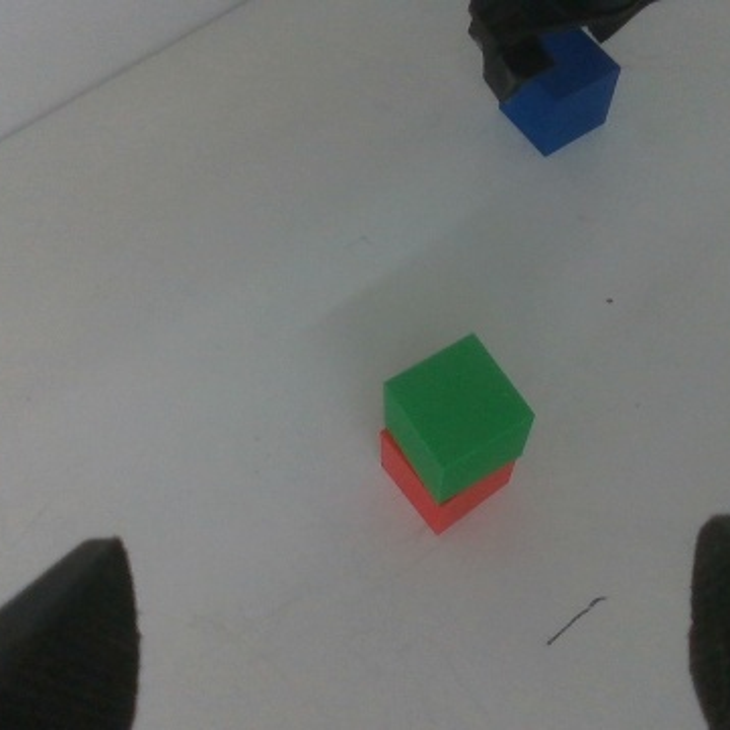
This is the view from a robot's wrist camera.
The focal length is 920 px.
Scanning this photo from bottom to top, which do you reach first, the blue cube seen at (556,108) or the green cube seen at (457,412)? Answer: the green cube
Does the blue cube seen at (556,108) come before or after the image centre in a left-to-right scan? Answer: after
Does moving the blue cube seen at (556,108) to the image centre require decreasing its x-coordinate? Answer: yes
